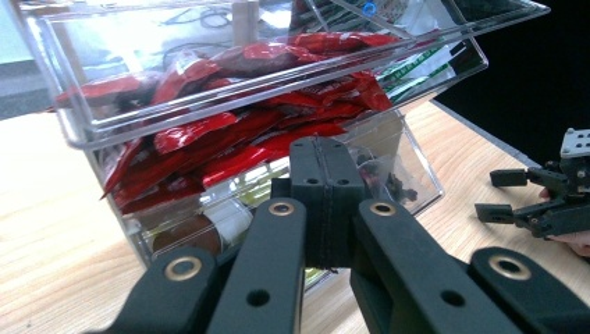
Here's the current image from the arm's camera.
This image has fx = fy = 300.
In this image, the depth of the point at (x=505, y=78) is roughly 1.117 metres.
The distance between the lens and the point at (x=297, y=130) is 0.126 metres.
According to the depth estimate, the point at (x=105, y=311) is 0.264 metres from the camera.
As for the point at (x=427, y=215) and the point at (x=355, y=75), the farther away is the point at (x=427, y=215).
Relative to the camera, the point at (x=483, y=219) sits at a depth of 0.381 metres.
